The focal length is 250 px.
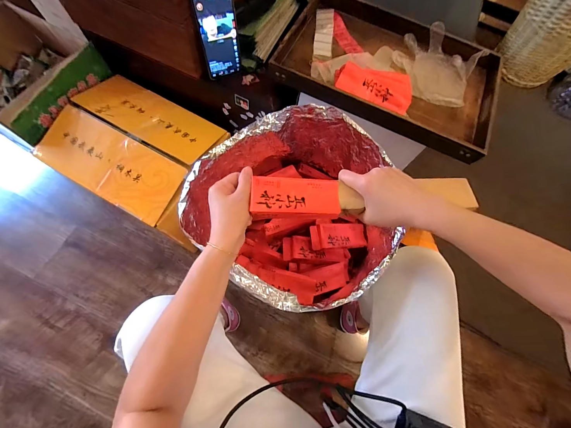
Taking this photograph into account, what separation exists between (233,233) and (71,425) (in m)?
0.823

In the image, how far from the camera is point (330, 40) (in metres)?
0.589

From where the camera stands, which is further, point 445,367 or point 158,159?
point 158,159

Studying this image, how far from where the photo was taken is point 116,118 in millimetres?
614

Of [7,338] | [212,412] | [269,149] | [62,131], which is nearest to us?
[212,412]

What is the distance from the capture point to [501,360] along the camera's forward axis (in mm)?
801

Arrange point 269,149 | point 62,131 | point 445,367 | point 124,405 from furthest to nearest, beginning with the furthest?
point 62,131 → point 269,149 → point 445,367 → point 124,405

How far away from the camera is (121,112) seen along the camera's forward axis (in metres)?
0.629

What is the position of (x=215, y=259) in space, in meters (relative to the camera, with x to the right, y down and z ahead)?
(-0.085, 0.056, 0.303)

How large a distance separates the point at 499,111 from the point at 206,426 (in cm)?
209.0

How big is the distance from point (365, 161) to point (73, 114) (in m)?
0.711

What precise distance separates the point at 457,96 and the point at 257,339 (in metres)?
0.838

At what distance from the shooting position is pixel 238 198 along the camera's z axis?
328 millimetres

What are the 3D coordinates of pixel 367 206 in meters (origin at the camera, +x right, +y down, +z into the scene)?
(0.111, -0.010, 0.337)

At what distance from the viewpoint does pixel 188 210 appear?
1.364ft

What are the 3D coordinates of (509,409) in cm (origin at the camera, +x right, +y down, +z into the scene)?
(71.1, 62.0, 79.0)

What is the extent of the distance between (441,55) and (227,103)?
1.742ft

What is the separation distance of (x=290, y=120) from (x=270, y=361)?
2.281ft

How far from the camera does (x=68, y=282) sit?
0.765m

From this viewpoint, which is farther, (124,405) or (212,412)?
(212,412)

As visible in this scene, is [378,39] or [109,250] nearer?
[378,39]

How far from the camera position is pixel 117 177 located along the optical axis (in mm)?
574

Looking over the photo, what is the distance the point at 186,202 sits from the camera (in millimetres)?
397
